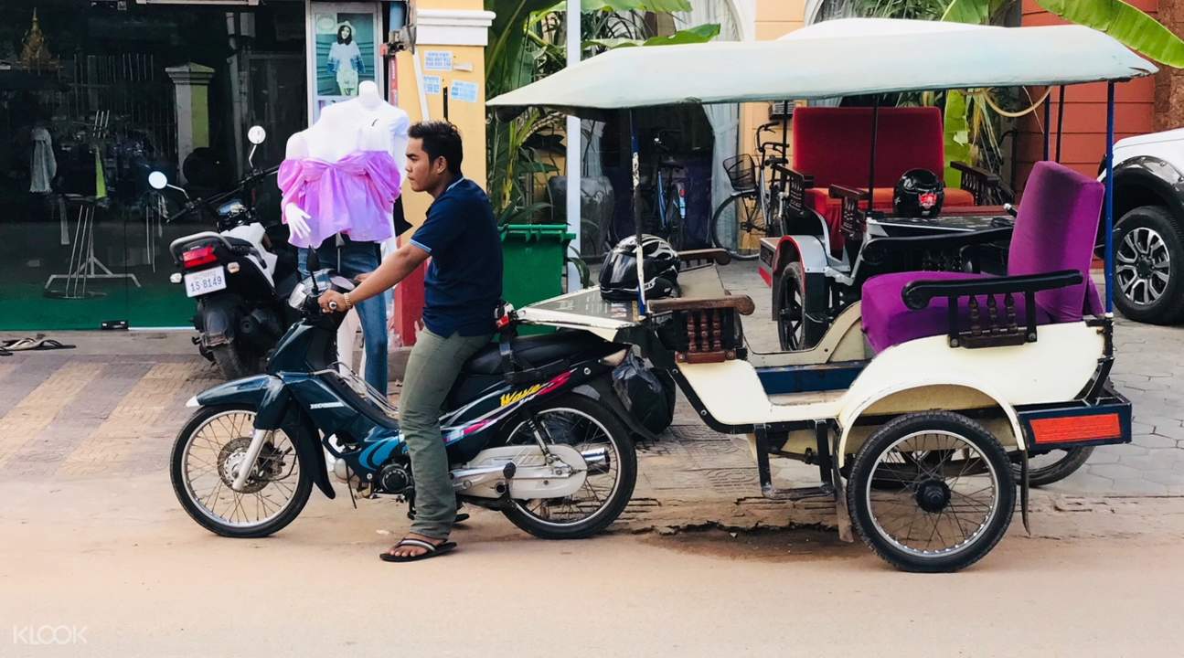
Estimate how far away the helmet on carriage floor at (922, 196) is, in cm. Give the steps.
Endpoints: (893, 194), (944, 194)
Physical size ≈ 32.1 cm
Size in pixels = 944 - 893 = 51 px
Focal length ≈ 1360 px
Distance from the camera = focal length * physical size / size in pixels = 1360 * 32.1 / 51 = 856.0 cm
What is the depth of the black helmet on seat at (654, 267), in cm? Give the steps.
Endpoints: (600, 269), (680, 268)
Physical size ≈ 35.5 cm
Size in pixels = sqrt((680 - 600)^2 + (269 - 268)^2) = 80 px
Distance from the camera = focal length * physical size / size in pixels = 1360 * 35.5 / 80 = 603.5 cm
